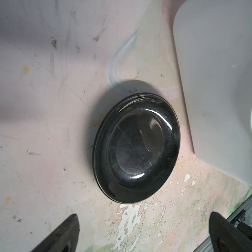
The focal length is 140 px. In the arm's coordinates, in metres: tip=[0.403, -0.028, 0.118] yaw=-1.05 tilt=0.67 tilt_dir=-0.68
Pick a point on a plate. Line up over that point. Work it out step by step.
Plate: pixel (136, 150)
Where the gripper would land: (96, 169)
Offset right in the image ≈ 0.063 m
Offset up in the image ≈ 0.005 m
Image right, in the arm's axes = (cos(yaw), sin(yaw)) = (cos(-1.05), sin(-1.05)) = (0.498, -0.867)
Image up, in the arm's axes = (-sin(yaw), cos(yaw)) = (0.867, 0.498)
Move = offset right · image right + offset up · image up = 0.063 · (0.498, -0.867) + 0.005 · (0.867, 0.498) = (0.036, -0.052) m
New position = tip + move = (0.403, -0.028) + (0.036, -0.052) = (0.439, -0.080) m
Distance to move = √(0.036² + (-0.052)²) = 0.063 m
Lined up to begin with (within 0.02 m)? 0.063 ≥ 0.02, so no
